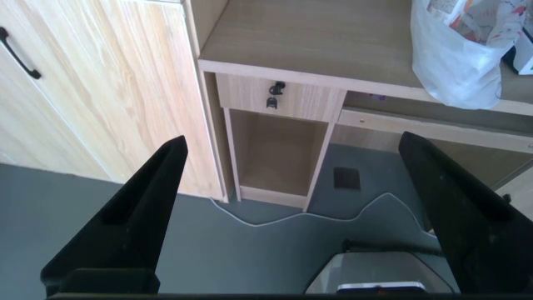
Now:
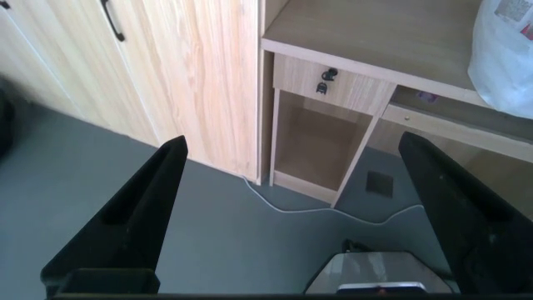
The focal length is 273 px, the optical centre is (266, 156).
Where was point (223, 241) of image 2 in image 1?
[198, 270]
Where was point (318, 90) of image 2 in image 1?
[268, 105]
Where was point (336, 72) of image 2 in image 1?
[283, 85]
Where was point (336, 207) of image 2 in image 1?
[309, 211]
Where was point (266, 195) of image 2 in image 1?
[235, 212]
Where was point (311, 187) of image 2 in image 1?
[280, 196]
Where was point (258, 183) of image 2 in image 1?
[225, 201]
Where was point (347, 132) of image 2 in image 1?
[308, 135]
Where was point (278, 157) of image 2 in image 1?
[241, 172]
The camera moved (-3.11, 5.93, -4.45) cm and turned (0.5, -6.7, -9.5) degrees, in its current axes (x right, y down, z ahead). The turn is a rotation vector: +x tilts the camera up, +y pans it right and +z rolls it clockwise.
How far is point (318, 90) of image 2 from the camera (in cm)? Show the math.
Match in image 1: (268, 105)
Lens distortion: small
Corrected for the turn = (268, 105) rotated by (-0.5, 6.7, 9.5) degrees = (308, 111)
Disparity in y = 111 - 90 = 21 px
Pixels from centre = 111 - 156 = -45 px
Depth = (focal length * move down - pixels from centre * move ahead) / disparity = (273 * 5.93 - (-45) * (-4.45)) / 21 = (1618.89 - 200.25) / 21 = 1418.64 / 21 = 67.6 cm
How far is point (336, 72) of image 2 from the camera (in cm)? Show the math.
Match in image 1: (283, 85)
Lens distortion: small
Corrected for the turn = (283, 85) rotated by (-0.5, 6.7, 9.5) degrees = (327, 93)
Disparity in y = 93 - 72 = 21 px
Pixels from centre = 93 - 156 = -63 px
Depth = (focal length * move down - pixels from centre * move ahead) / disparity = (273 * 5.93 - (-63) * (-4.45)) / 21 = (1618.89 - 280.35) / 21 = 1338.54 / 21 = 63.7 cm
